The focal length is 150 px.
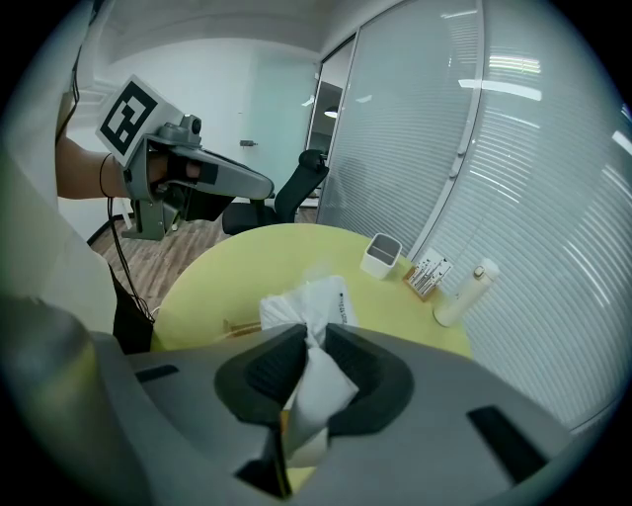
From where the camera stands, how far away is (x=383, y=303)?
13.86 inches

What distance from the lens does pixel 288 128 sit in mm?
1582

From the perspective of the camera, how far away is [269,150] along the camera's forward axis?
1.68 metres

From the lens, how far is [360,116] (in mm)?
796

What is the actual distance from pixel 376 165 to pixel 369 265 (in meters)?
0.68

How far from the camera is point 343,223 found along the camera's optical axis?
1.15m

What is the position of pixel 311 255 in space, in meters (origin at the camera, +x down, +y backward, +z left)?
(0.015, -0.456, 0.016)

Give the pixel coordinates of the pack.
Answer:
(308,304)

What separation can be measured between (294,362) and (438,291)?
21.49 inches

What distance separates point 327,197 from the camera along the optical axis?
1329 millimetres

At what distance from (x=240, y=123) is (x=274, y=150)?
1.847ft

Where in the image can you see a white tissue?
[319, 386]

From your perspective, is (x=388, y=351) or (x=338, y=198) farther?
(x=338, y=198)

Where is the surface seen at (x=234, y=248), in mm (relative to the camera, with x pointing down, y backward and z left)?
(-6, -406, 243)

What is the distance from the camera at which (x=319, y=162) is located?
1.01 metres

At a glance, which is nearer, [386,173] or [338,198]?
[386,173]

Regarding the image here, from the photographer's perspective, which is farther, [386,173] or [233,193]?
[386,173]

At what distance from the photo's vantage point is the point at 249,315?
266mm

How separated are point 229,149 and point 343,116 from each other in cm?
146.7
